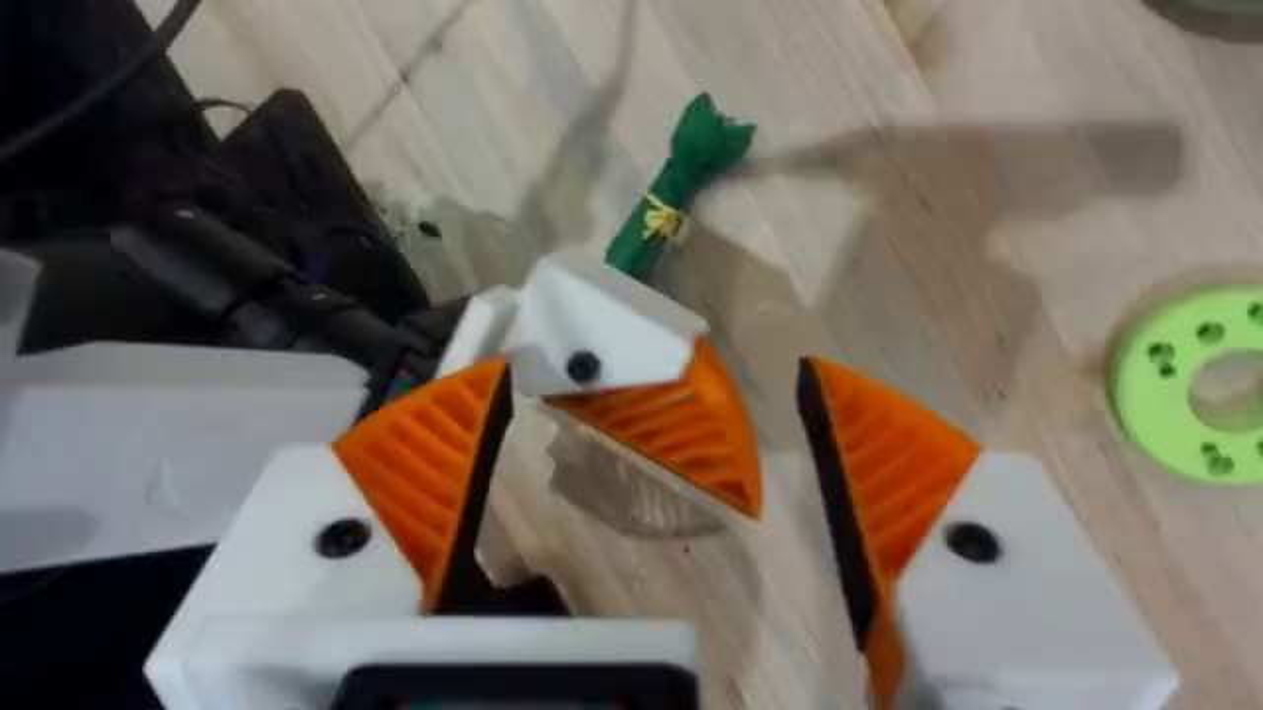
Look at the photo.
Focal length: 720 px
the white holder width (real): 4 cm
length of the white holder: 6 cm
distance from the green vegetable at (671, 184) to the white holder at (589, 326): 17 cm
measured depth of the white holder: 20 cm
